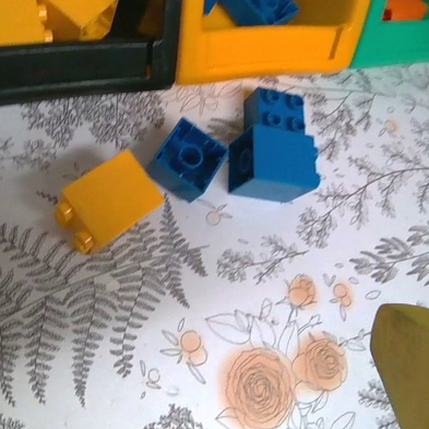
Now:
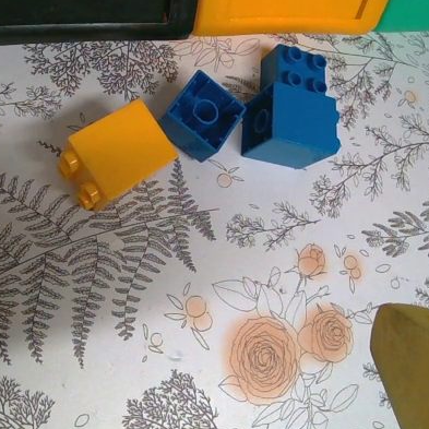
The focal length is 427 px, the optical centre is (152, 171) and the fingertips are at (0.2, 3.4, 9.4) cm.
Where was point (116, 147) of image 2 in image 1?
[106, 196]
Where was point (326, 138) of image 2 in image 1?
[306, 173]
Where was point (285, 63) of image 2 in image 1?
[265, 105]
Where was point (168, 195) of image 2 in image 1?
[160, 236]
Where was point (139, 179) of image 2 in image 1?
[130, 223]
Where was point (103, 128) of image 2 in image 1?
[93, 179]
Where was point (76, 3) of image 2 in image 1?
[66, 66]
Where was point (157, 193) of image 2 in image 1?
[149, 234]
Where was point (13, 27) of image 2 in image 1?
[9, 91]
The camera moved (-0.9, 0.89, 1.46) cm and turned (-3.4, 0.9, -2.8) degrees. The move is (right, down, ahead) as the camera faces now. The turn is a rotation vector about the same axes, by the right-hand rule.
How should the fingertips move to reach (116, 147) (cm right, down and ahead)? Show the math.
Match in image 1: (106, 196)
Lens distortion: small
Without the rotation = (106, 196) rotated by (3.4, -0.9, 2.8) degrees = (99, 168)
Disparity in y = 168 - 147 = 21 px
Pixels from centre = 168 - 171 = -3 px
Depth = (focal length · move down - pixels from centre · move ahead) / disparity = (427 · 0.89 - (-3) · 1.46) / 21 = (380.03 - (-4.38)) / 21 = 384.41 / 21 = 18.3 cm
Right of the camera = (x - centre x) · depth / focal length = (116 - 152) · 18.3 / 427 = -1.5 cm
Down from the camera = (y - centre y) · depth / focal length = (147 - 171) · 18.3 / 427 = -1.0 cm
Offset = (right, down, depth) - fingertips = (-1.5, -1.0, 18.3) - (0.2, 3.4, 9.4) = (-1.7, -4.4, 8.9) cm
Would closing now pinch that exact spot? no
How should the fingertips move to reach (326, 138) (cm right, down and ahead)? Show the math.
Match in image 1: (306, 173)
Lens distortion: small
Without the rotation = (306, 173) rotated by (3.4, -0.9, 2.8) degrees = (299, 155)
Disparity in x = 299 - 326 = -27 px
Pixels from centre = 299 - 152 = 147 px
Depth = (focal length · move right - pixels from centre · move ahead) / disparity = (427 · (-0.9) - 147 · 1.46) / (-27) = (-384.3 - 214.62) / (-27) = -598.92 / (-27) = 22.2 cm
Right of the camera = (x - centre x) · depth / focal length = (326 - 152) · 22.2 / 427 = 9.0 cm
Down from the camera = (y - centre y) · depth / focal length = (138 - 171) · 22.2 / 427 = -1.7 cm
Offset = (right, down, depth) - fingertips = (9.0, -1.7, 22.2) - (0.2, 3.4, 9.4) = (8.8, -5.1, 12.8) cm
Would closing now pinch that exact spot? no
